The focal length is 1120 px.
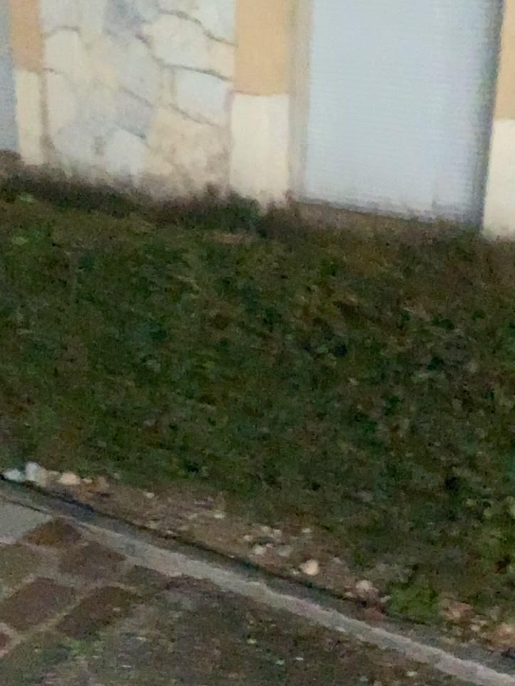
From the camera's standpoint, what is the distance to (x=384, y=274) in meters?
2.49

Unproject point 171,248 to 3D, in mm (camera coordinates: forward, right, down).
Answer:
(2820, -215, -236)

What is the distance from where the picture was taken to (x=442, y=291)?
92.3 inches

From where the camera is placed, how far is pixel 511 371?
7.44ft

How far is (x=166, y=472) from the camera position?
2939 millimetres

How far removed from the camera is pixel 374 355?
2.45m

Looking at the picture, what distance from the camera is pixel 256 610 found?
8.67ft

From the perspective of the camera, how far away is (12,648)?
2.52 m

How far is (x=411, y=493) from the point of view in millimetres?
2522

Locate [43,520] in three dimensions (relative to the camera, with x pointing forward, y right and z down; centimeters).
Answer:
(305, -58, 48)

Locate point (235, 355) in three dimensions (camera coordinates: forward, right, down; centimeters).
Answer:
(268, -5, 3)

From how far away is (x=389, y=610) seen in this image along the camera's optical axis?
262 cm
